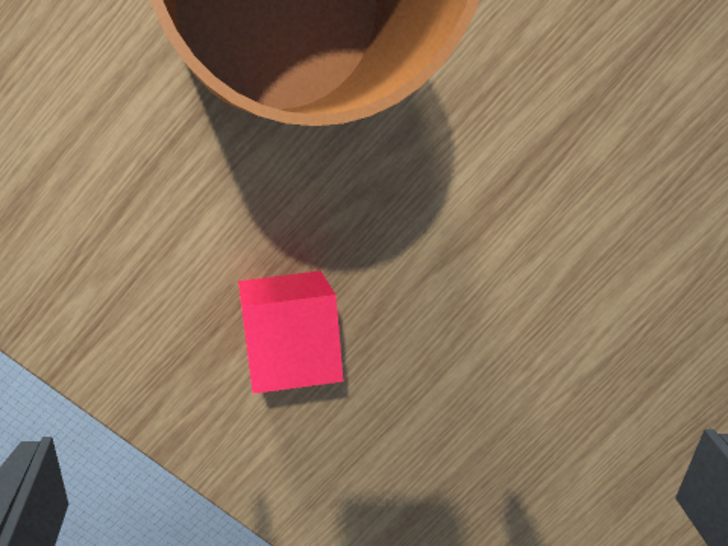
I need the distance between the fingertips and the point at (707,395). [metres] Answer in JSON. -> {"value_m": 0.313}
I need the distance between the fingertips and the block at pixel (291,331). [metres] Answer in JSON. -> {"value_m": 0.160}
I need the distance between the fingertips and the point at (710,58). [metres] Answer in JSON. -> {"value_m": 0.289}
